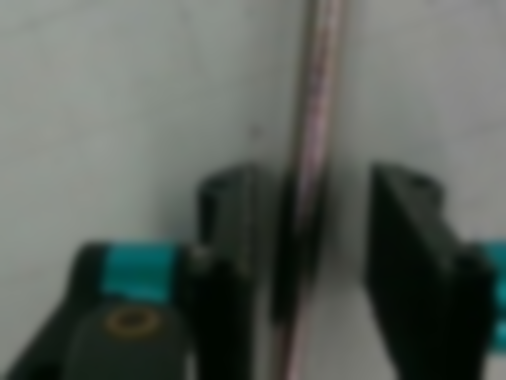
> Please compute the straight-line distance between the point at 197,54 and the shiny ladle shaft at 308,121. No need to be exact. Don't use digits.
Twenty millimetres.
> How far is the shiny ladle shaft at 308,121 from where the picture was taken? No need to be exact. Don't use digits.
Ninety-nine millimetres.
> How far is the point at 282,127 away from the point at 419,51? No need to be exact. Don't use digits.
Twenty-four millimetres.
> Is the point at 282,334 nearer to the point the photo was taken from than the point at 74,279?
No.
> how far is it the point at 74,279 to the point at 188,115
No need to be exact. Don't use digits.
Thirty-five millimetres.
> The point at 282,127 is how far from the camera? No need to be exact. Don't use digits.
Ninety-nine millimetres.
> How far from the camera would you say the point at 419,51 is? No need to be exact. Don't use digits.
Ninety-seven millimetres.
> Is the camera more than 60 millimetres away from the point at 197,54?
Yes.
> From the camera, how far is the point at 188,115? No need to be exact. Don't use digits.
Ninety-nine millimetres.
